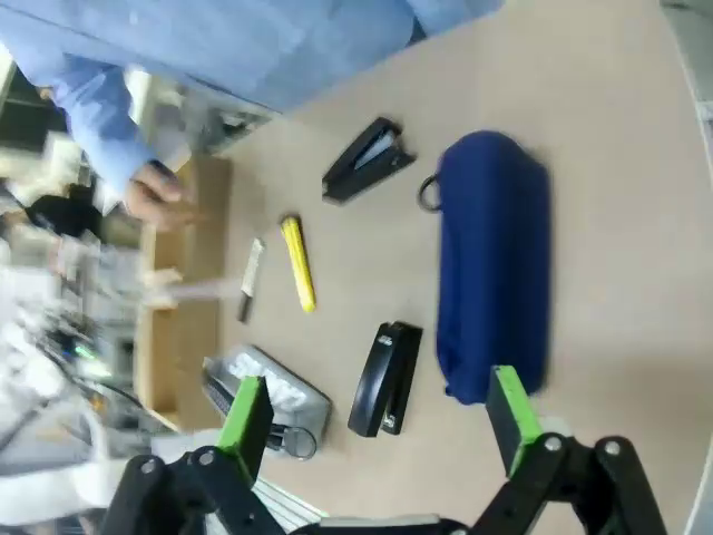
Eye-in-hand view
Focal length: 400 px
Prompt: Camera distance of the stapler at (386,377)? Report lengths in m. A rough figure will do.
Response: Maybe 0.37 metres.

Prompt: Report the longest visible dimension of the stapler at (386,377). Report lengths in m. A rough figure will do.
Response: That's around 0.12 metres.

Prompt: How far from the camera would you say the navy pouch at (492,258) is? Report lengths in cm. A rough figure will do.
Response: Estimated at 27 centimetres.

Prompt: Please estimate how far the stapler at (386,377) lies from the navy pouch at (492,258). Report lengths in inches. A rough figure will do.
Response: Best guess: 7 inches.

